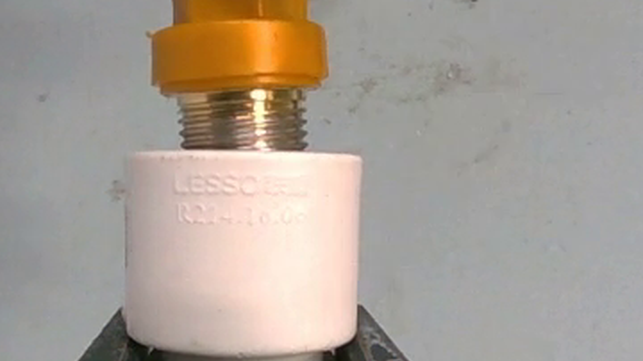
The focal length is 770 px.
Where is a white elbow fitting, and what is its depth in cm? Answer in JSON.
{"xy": [243, 218], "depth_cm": 10.9}
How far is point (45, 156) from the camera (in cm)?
41.7
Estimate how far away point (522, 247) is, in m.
0.333
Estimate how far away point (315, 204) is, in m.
0.113
